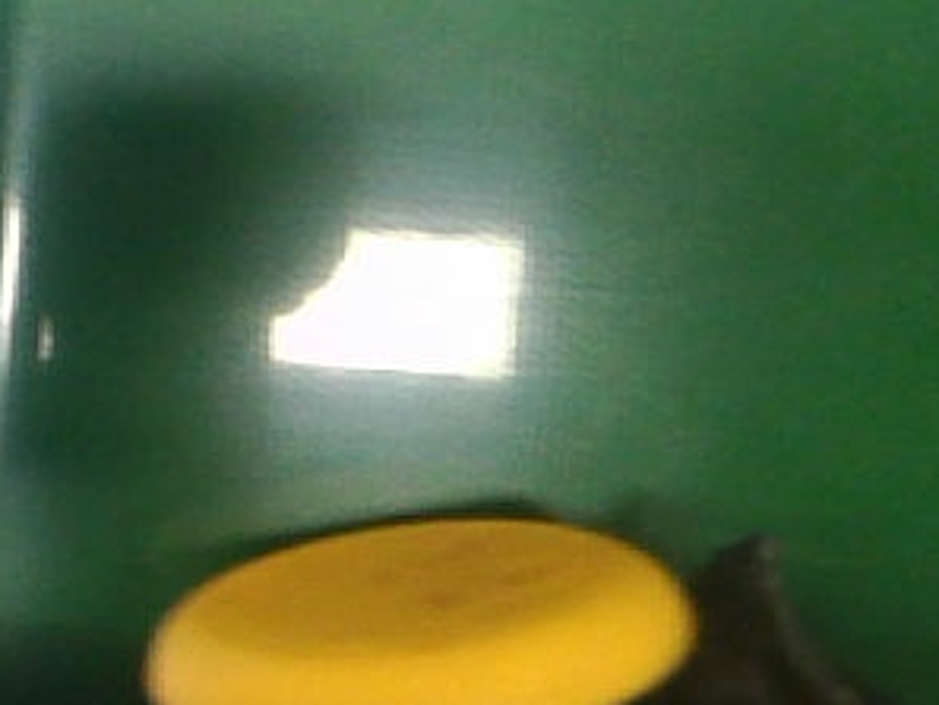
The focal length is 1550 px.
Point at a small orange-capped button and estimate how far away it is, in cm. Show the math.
Position in the image: (422, 665)
Edge pixels: (154, 697), (692, 638)
Apparent span = sqrt((692 - 154)^2 + (697 - 638)^2) = 541 px
True span ≈ 4.0 cm
Distance from the camera = focal length * true span / apparent span = 1550 * 4.0 / 541 = 11.5 cm
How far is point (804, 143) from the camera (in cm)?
13.3
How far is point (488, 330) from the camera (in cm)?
13.3
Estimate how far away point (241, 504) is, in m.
0.133
